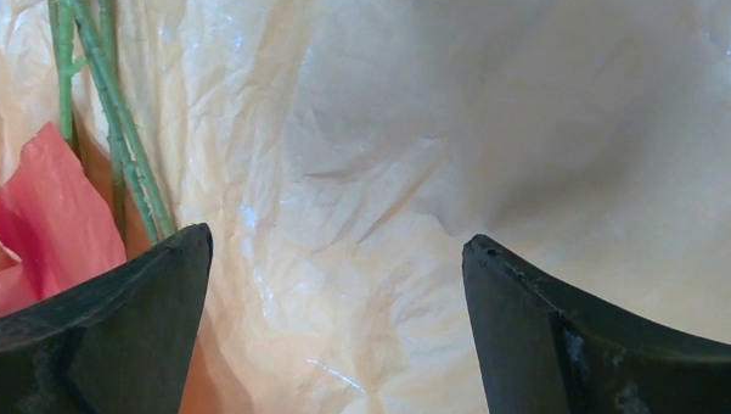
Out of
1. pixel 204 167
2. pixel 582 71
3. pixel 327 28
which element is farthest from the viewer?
pixel 204 167

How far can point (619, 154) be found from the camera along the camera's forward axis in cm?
14.3

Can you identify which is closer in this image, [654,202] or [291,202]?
[654,202]

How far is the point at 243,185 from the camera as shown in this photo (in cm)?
21.1

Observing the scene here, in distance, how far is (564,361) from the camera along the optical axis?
8.4 centimetres

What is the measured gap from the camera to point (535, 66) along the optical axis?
0.141m

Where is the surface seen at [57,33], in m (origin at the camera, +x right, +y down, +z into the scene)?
(-0.130, -0.073, 0.213)

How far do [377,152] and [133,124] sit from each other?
11.6 centimetres

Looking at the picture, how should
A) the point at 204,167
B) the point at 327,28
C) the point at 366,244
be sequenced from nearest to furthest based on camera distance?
the point at 327,28 → the point at 366,244 → the point at 204,167

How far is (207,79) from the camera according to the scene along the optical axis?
0.193 meters

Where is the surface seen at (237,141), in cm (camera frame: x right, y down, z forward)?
(-4.9, -2.5, 20.0)

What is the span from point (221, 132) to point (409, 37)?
0.088 meters

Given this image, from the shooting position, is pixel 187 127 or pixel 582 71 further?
pixel 187 127

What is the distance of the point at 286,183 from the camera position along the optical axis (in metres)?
0.199

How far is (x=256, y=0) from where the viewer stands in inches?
6.67

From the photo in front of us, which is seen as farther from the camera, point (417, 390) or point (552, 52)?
point (417, 390)

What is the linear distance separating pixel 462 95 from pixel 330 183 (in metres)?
0.060

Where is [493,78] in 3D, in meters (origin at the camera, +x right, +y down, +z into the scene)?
(0.035, -0.036, 0.147)

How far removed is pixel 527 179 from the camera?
155 mm

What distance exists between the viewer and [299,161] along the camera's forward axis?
0.191m

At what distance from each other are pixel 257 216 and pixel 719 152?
0.516 ft

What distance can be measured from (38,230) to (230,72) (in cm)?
16.2

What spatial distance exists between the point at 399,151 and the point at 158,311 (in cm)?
9.1
